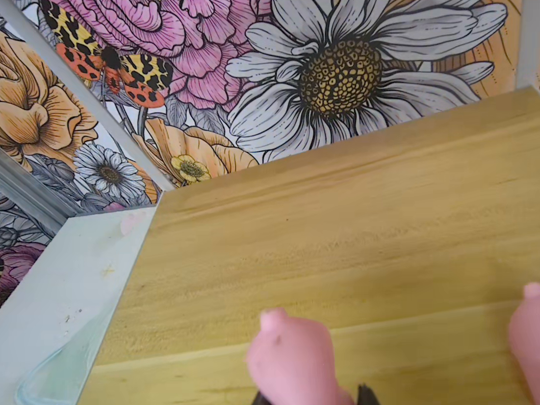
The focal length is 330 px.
The spot at 140,258 vs the spot at 52,307: is the first one farther from the camera?
A) Yes B) No
Answer: B) No
How far is the spot at 30,326 away from the spot at 298,265?
A) 120.1cm B) 52.9cm C) 79.8cm D) 35.1cm
Answer: B) 52.9cm
Would you say the spot at 51,92 or the spot at 396,48 is farther from the camera?
A) the spot at 51,92 B) the spot at 396,48
Answer: A) the spot at 51,92
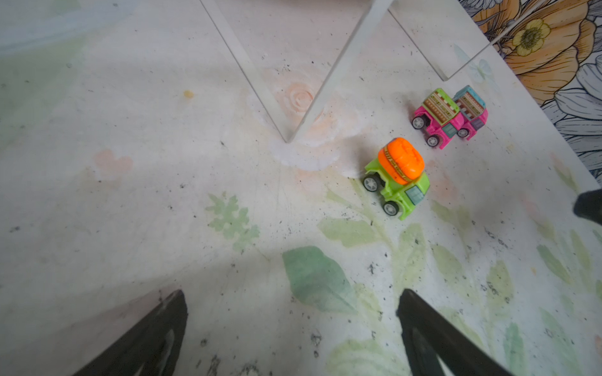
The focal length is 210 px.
The spot at 161,276 vs the spot at 149,78: is the first one farther from the camera?
A) Yes B) No
Answer: B) No
How far is the spot at 401,14 away from the spot at 233,99?
A) 34.3cm B) 19.2cm C) 10.8cm
Answer: A) 34.3cm
Would you say the spot at 233,99 or the spot at 94,307 is farther from the camera?
A) the spot at 94,307 B) the spot at 233,99
Answer: B) the spot at 233,99
